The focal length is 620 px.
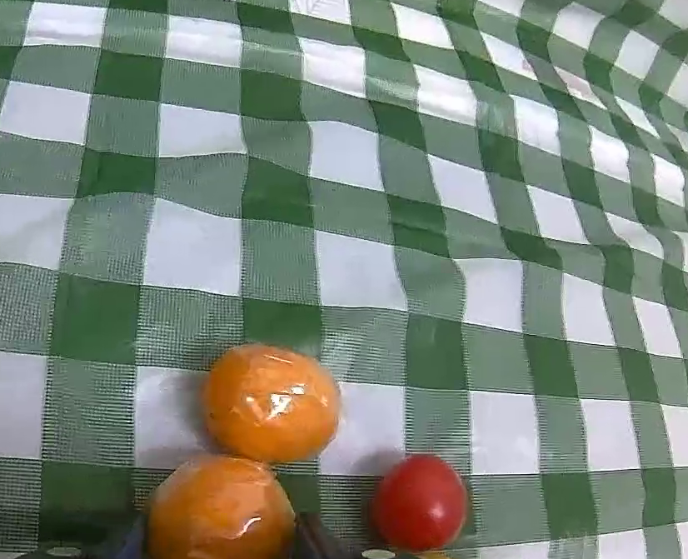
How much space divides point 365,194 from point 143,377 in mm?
120

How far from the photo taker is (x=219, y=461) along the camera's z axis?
14.0 cm

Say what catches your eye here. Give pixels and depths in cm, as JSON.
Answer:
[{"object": "red tomato", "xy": [420, 498], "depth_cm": 18.2}, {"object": "plastic-wrapped orange", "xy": [220, 537], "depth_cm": 12.5}]

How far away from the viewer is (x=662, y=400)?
0.28 meters

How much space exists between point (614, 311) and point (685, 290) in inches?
3.35

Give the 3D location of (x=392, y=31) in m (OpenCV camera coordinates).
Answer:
(0.031, -0.136, 0.322)

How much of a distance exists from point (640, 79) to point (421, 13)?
0.649 ft

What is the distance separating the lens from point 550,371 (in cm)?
25.2

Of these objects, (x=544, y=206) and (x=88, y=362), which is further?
(x=544, y=206)

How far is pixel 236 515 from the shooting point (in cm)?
12.8

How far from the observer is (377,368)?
0.707 ft

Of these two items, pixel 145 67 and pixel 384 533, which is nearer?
pixel 384 533

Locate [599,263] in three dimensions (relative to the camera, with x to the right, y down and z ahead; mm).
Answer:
(132, -12, 301)

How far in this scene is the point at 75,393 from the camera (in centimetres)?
16.4

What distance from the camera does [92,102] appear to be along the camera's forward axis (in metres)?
0.22

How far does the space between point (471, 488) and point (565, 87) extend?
27.3 centimetres

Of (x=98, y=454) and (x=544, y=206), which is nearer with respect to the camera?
(x=98, y=454)

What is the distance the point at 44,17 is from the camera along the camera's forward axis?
23.3 cm
